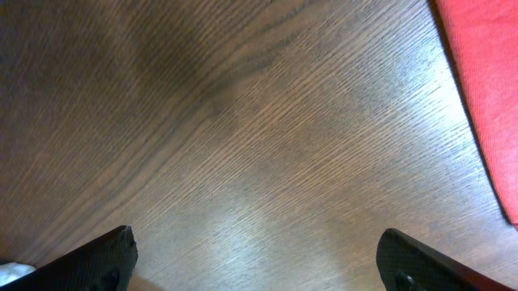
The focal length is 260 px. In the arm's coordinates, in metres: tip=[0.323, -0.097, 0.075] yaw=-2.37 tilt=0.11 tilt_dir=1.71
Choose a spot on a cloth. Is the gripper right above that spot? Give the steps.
Cloth: pixel (481, 20)
Going straight down, the gripper lands at: (266, 133)
Error right in the picture ≈ 0.102 m
Error up in the picture ≈ 0.067 m
Picture right, in the arm's axes = (cos(yaw), sin(yaw)) = (cos(-2.37), sin(-2.37)) = (-0.717, -0.697)
Picture up, in the arm's axes = (-sin(yaw), cos(yaw)) = (0.697, -0.717)
Move = error right × picture right + error up × picture up = 0.102 × (-0.717, -0.697) + 0.067 × (0.697, -0.717) = (-0.026, -0.119) m
Goal = tip + move = (0.323, -0.097) + (-0.026, -0.119) = (0.297, -0.216) m
Distance to move = √((-0.026)² + (-0.119)²) = 0.122 m
Lined up (within 0.02 m)? 0.122 ≥ 0.02, so no
